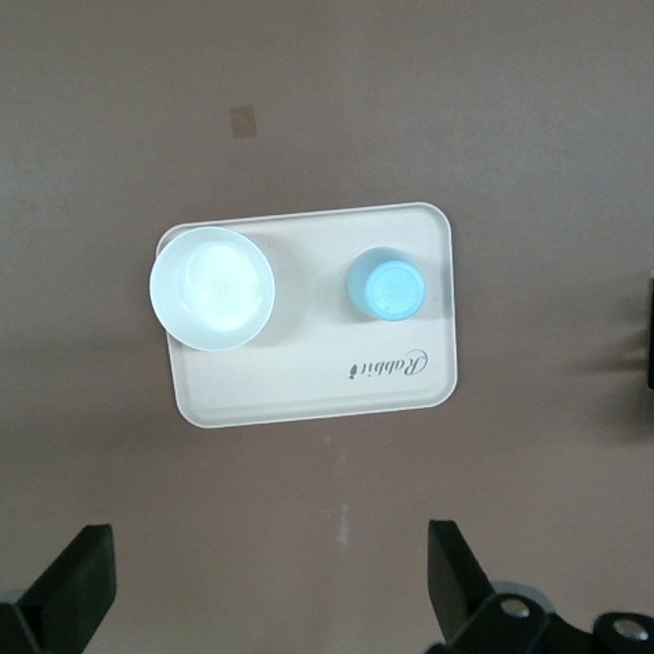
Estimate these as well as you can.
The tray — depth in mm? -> 580
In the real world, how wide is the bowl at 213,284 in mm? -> 118
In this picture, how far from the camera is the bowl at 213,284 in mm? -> 546
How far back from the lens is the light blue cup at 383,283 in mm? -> 468
